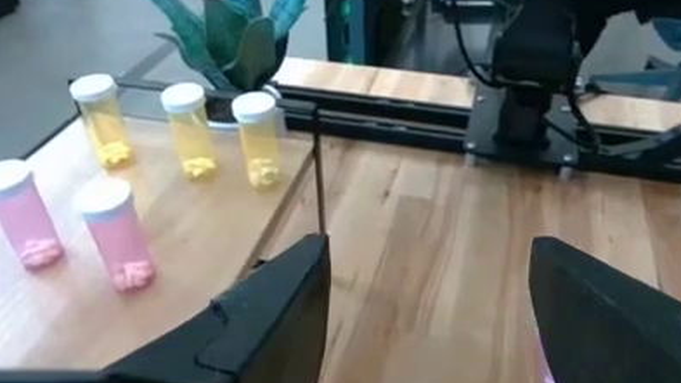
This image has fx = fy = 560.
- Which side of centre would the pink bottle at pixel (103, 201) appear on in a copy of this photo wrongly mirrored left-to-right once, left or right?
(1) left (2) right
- (2) right
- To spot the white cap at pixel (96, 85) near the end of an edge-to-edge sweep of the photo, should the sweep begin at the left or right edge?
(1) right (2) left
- (1) right
